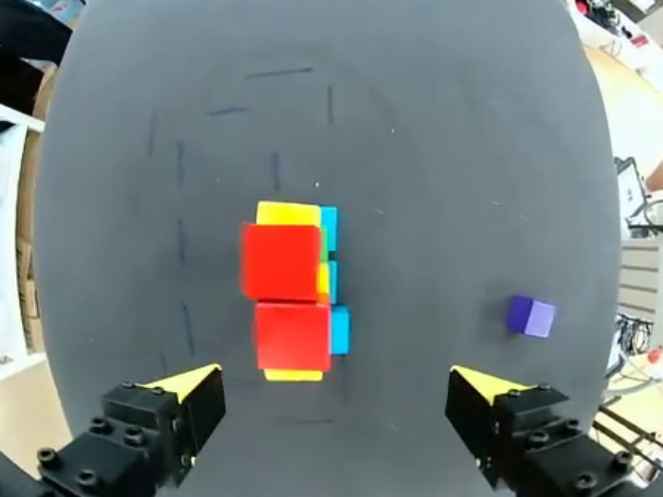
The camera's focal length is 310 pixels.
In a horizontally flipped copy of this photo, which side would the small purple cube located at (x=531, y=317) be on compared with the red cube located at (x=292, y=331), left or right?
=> left
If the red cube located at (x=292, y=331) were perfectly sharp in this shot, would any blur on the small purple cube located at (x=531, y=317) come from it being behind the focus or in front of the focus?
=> behind the focus
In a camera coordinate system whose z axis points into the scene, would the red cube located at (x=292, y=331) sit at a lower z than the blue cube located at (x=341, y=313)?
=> yes
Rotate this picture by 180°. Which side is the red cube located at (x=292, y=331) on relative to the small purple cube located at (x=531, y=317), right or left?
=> right
